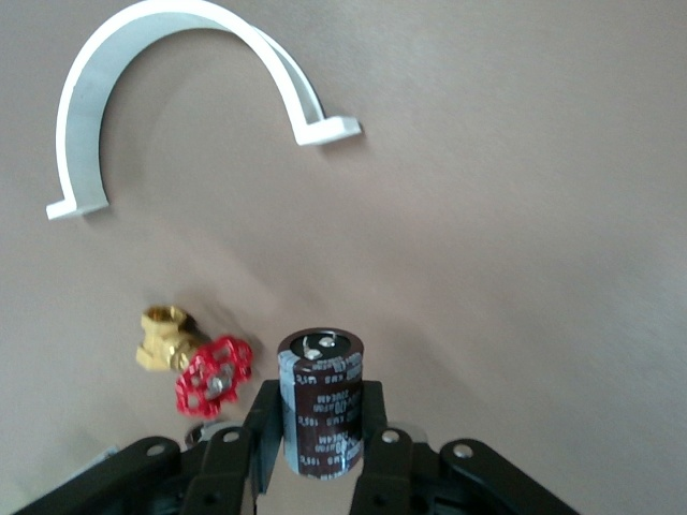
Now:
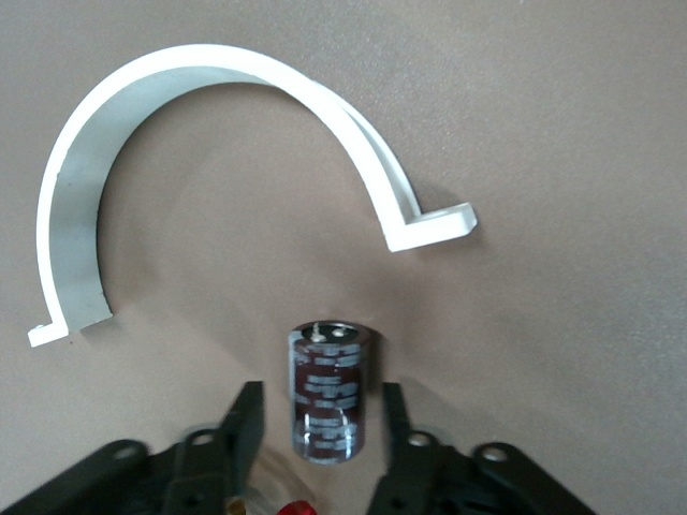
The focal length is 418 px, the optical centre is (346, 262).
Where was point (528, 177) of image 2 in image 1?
[396, 102]
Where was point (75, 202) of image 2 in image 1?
[85, 111]
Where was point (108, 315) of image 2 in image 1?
[106, 204]
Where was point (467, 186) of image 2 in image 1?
[357, 103]
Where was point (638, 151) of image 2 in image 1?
[462, 86]
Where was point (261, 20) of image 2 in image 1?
out of view
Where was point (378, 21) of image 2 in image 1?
out of view
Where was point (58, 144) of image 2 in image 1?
[75, 64]
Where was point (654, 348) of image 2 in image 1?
[472, 221]
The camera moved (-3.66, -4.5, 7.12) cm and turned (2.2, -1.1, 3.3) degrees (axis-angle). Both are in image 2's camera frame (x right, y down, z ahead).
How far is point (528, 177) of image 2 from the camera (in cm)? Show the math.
In image 1: (396, 102)
Lens distortion: small
Corrected for the turn = (396, 102) rotated by (-2.2, 1.1, -3.3) degrees = (395, 117)
Shift in x = 395 - 528 = -133 px
Pixels from centre = 395 - 346 = 49 px
Depth = (focal length · move right - pixels from centre · move ahead) / shift = (418 · (-3.66) - 49 · 7.12) / (-133) = (-1529.88 - 348.88) / (-133) = -1878.76 / (-133) = 14.1 cm
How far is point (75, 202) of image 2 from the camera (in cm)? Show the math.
In image 1: (85, 111)
Lens distortion: small
Corrected for the turn = (85, 111) rotated by (-2.2, 1.1, -3.3) degrees = (92, 145)
Shift in y = 145 - 202 = -57 px
Pixels from centre = 145 - 262 = -117 px
Depth = (focal length · move down - pixels from centre · move ahead) / shift = (418 · (-4.5) - (-117) · 7.12) / (-57) = (-1881 - (-833.04)) / (-57) = -1047.96 / (-57) = 18.4 cm
